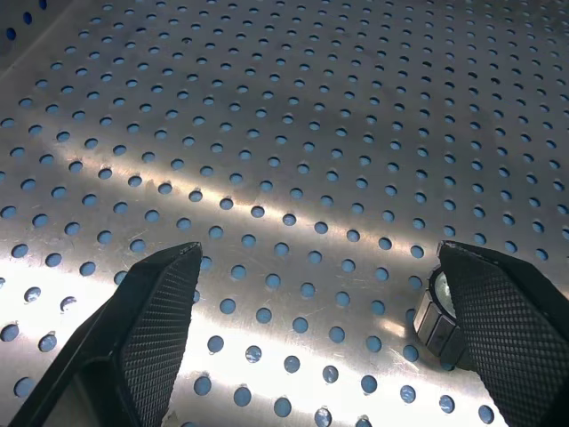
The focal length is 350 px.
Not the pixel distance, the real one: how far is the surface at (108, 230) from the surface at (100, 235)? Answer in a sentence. The vector from the surface at (108, 230) to the surface at (100, 235) has a length of 0.004 m.
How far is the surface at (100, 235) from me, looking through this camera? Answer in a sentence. The surface at (100, 235) sits 0.160 m from the camera.
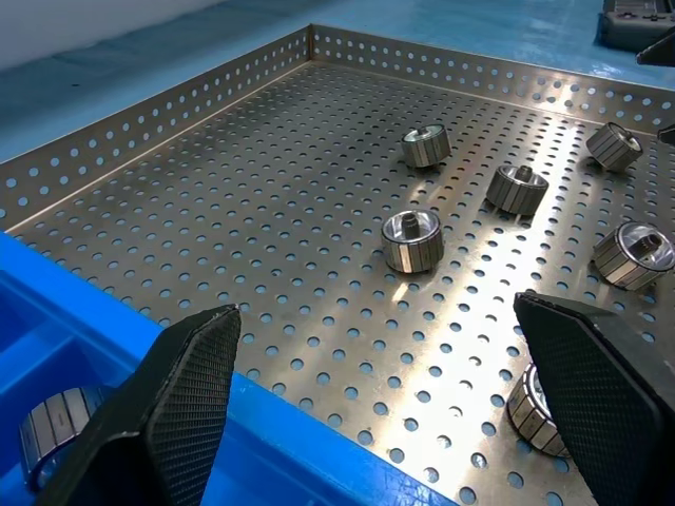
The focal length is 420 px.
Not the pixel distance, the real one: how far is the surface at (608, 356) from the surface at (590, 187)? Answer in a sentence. The vector from the surface at (608, 356) to the surface at (590, 187) has a length of 0.296 m.
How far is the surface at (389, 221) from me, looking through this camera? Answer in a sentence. The surface at (389, 221) sits 0.249 m from the camera.
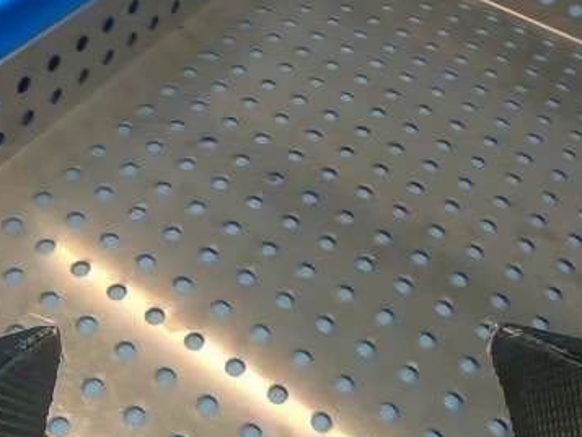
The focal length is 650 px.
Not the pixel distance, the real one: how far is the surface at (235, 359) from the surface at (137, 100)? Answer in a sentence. The vector from the surface at (235, 359) to the surface at (137, 100) has a length of 0.126 m.
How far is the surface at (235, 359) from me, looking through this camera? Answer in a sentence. The surface at (235, 359) sits 0.208 m from the camera.
